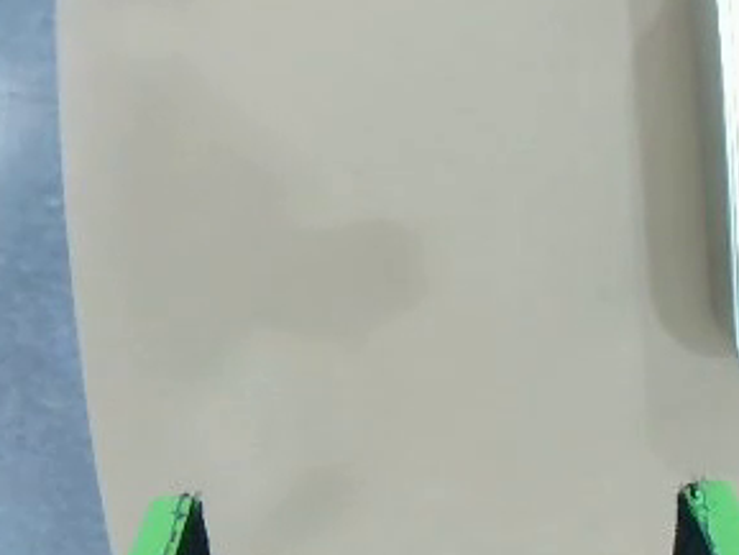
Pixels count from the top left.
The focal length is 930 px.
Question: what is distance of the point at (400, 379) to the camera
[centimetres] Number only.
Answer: 34.7

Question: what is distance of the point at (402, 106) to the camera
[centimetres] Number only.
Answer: 32.1

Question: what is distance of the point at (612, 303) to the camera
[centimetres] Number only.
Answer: 33.8

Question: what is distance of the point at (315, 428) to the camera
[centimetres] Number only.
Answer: 35.3

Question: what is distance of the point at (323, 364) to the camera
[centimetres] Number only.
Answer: 34.6

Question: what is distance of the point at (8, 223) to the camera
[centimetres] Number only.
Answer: 119.5

